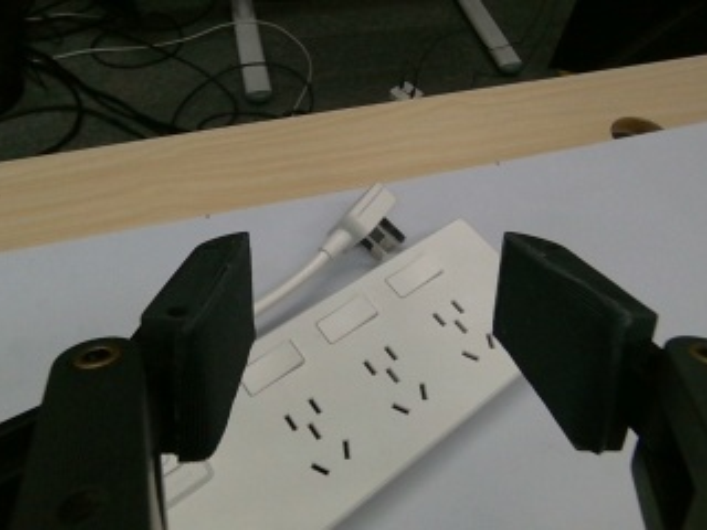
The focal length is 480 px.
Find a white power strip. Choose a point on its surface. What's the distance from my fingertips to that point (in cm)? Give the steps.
Where the fingertips would meet: at (387, 273), depth ≈ 11.2 cm
White power strip: at (370, 376), depth ≈ 22.2 cm
Forward = object depth - fingertip depth = 22.2 - 11.2 = 11.0 cm
Right of the fingertips ≈ 0.2 cm
Down from the fingertips ≈ 4.9 cm
Total distance = sqrt(forward^2 + right^2 + down^2) = sqrt(11.0^2 + 0.2^2 + 4.9^2) = 12.0 cm
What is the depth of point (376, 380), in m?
0.221
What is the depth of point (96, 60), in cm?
131.9
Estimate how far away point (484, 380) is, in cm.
22.4
